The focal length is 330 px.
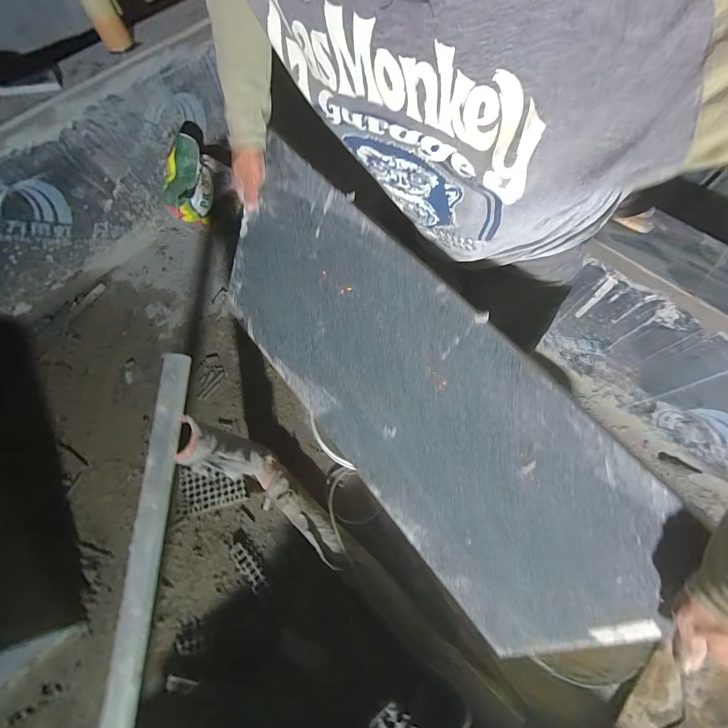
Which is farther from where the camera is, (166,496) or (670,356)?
(670,356)

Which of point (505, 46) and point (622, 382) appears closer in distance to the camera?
point (505, 46)

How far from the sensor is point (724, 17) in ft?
0.316

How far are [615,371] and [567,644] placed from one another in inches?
33.25

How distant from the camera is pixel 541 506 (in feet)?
1.408

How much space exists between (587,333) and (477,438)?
79.1 centimetres

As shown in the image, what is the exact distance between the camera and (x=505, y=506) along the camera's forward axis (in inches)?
18.29

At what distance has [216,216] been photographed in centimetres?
153.3

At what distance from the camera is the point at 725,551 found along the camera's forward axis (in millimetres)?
295

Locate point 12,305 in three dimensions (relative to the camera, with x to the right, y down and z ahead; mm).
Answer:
(-1487, -250, 1386)

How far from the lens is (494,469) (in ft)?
1.504

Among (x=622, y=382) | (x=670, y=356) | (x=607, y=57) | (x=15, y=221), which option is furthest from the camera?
(x=15, y=221)

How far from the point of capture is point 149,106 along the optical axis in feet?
4.067

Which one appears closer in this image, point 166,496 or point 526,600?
point 526,600

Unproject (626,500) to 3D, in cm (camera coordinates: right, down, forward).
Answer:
(29.1, 15.2, 36.3)

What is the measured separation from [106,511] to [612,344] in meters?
1.759

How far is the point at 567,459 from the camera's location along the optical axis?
15.37 inches

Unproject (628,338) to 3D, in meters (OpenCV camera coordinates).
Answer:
(0.733, -0.072, 0.907)

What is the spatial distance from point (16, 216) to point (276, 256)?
125.2cm

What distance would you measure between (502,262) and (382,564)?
923mm

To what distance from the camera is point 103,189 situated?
131.3cm

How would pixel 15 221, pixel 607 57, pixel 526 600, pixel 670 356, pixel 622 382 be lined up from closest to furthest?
pixel 607 57
pixel 526 600
pixel 670 356
pixel 622 382
pixel 15 221

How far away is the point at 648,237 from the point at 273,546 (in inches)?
52.52
